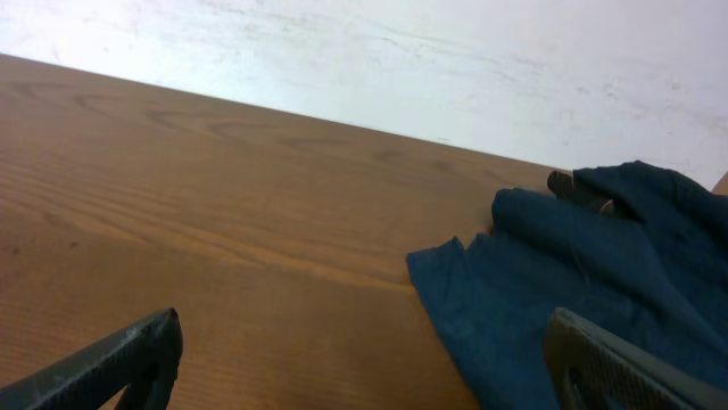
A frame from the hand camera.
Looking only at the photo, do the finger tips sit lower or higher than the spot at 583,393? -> In the photo, the finger tips appear higher than the spot at 583,393.
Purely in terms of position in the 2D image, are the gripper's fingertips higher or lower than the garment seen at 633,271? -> In the 2D image, the gripper's fingertips appear lower than the garment seen at 633,271.
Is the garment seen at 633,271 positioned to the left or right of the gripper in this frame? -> The garment seen at 633,271 is positioned to the gripper's right.
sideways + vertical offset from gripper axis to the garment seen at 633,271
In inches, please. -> To center the garment seen at 633,271 on the tool axis, the gripper moves 8.9 inches to the right and 4.2 inches down.
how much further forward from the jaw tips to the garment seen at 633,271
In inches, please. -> Along the gripper's pointing direction, the garment seen at 633,271 lies ahead of the fingertips by 7.3 inches.
